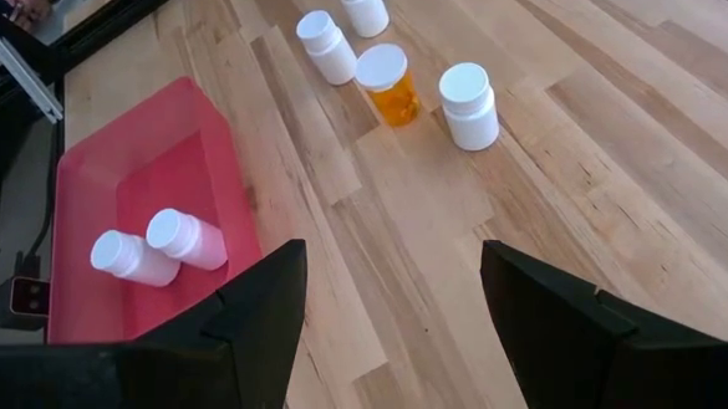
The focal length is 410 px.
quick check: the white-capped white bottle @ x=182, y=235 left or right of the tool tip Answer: Left
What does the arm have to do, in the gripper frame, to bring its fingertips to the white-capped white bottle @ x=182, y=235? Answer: 6.4 inches to the left, 4.1 inches down and 8.1 inches forward
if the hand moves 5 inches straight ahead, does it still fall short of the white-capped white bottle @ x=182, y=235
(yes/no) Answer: Yes
